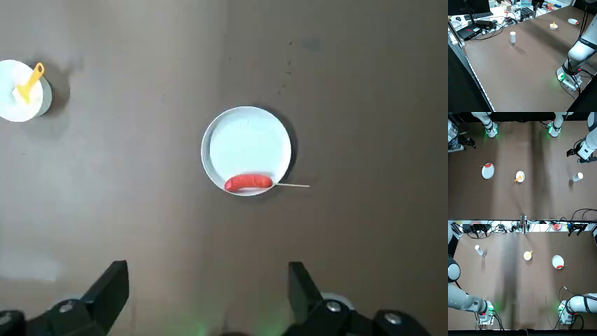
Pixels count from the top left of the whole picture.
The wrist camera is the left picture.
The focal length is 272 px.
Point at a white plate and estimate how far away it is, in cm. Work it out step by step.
Position in the image: (246, 142)
Edges: (201, 152), (289, 140)
Size in the image = √((289 - 201)² + (152 - 140)²) = 89 px
True size ≈ 18.3 cm
Distance from the camera = focal length · true size / size in the image = 272 · 18.3 / 89 = 55.9 cm
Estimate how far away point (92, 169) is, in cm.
59.7
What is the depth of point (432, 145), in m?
0.55
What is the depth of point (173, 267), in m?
0.63
